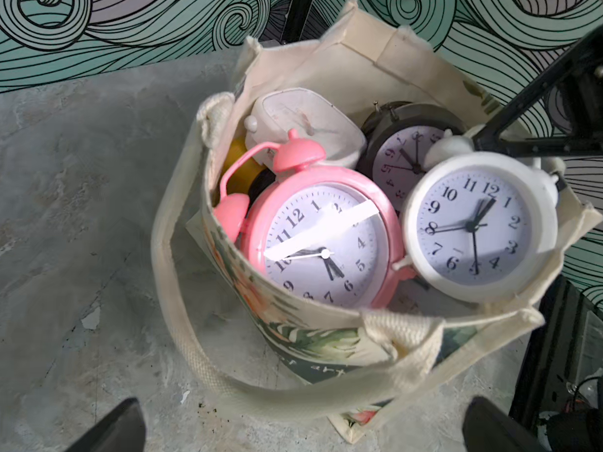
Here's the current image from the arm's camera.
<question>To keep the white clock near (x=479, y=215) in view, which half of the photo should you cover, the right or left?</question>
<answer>left</answer>
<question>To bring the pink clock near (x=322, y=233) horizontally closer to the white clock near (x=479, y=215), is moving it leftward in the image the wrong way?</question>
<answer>yes</answer>
